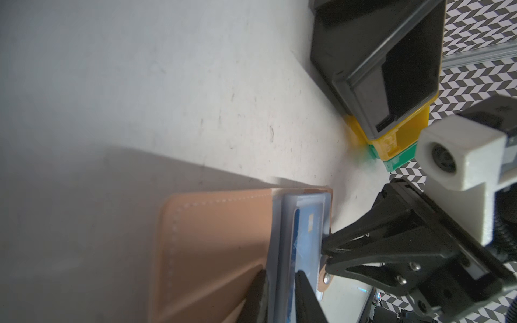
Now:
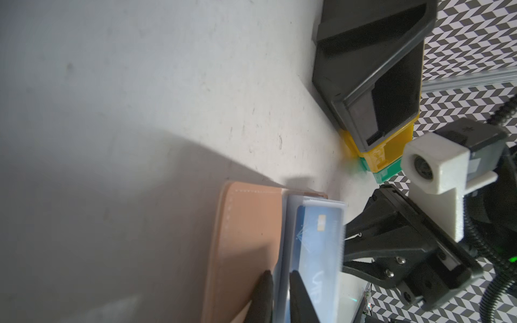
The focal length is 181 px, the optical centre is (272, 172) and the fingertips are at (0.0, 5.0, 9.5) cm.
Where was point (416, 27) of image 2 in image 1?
out of view
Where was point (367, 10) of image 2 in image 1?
out of view
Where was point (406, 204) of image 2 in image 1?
[422, 201]
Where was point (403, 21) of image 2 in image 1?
out of view
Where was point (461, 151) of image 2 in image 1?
[494, 137]
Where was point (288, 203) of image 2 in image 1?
[282, 204]
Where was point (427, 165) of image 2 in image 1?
[449, 155]
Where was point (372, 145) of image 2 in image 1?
[382, 131]
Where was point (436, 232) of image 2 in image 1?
[458, 234]
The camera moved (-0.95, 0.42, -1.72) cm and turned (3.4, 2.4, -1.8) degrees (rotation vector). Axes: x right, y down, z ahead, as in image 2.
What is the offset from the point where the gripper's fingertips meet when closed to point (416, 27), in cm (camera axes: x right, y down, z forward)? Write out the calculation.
In image 1: out of view, so can't triangulate
Depth by eye ≈ 11.2 cm
Right of the camera ≈ 8.9 cm
Down from the camera ≈ -8.5 cm
Offset = (right, down, depth) - fingertips = (8.9, -8.5, 11.2) - (0.0, 5.0, 9.5) = (8.9, -13.5, 1.7) cm
Is that point where the fingertips would close? no
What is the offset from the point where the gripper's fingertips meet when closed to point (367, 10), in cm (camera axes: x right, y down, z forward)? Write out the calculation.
In image 1: out of view, so can't triangulate
Depth by eye ≈ 13.4 cm
Right of the camera ≈ 6.9 cm
Down from the camera ≈ -11.3 cm
Offset = (right, down, depth) - fingertips = (6.9, -11.3, 13.4) - (0.0, 5.0, 9.5) = (6.9, -16.3, 3.9) cm
Is that point where the fingertips would close? no
